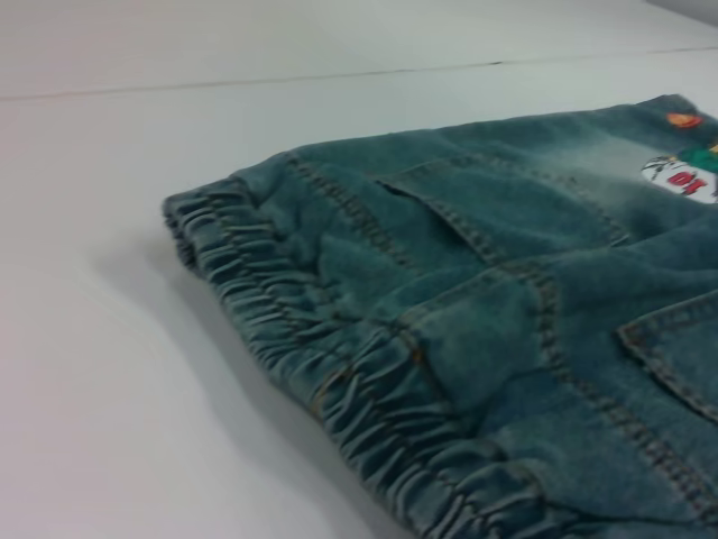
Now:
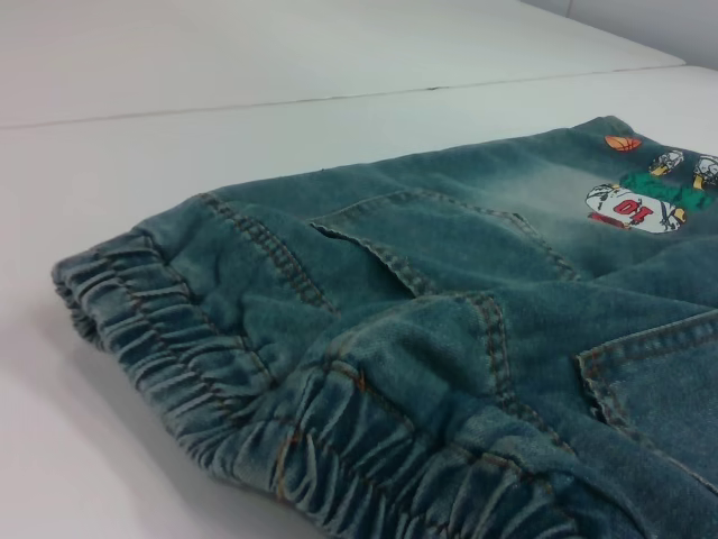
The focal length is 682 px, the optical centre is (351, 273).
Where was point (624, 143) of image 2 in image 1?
[685, 120]
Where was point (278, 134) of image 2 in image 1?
[350, 101]
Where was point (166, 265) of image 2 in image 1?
[256, 207]
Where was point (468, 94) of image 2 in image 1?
[533, 69]
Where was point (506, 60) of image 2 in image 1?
[573, 36]
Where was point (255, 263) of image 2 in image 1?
[330, 213]
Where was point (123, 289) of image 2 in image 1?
[219, 223]
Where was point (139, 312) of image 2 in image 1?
[230, 243]
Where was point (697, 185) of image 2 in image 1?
out of view
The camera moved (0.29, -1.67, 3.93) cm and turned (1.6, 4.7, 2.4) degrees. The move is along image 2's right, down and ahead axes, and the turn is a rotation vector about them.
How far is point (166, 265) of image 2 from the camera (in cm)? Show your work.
Same point in image 1: (256, 207)
Lens distortion: small
Without the rotation = (256, 207) rotated by (-1.6, -4.7, -2.4) degrees = (196, 231)
Disparity in y = 231 - 265 = -34 px
Pixels from centre = 231 - 273 = -42 px
Depth = (focal length · move down - pixels from centre · move ahead) / disparity = (682 · (-1.67) - (-42) · 3.93) / (-34) = (-1138.94 - (-165.06)) / (-34) = -973.88 / (-34) = 28.6 cm
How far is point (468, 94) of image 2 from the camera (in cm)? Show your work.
Same point in image 1: (533, 69)
Lens distortion: small
Without the rotation = (533, 69) rotated by (-1.6, -4.7, -2.4) degrees = (465, 87)
Disparity in y = 87 - 94 = -7 px, too small to triangulate
Depth ≈ 63.3 cm
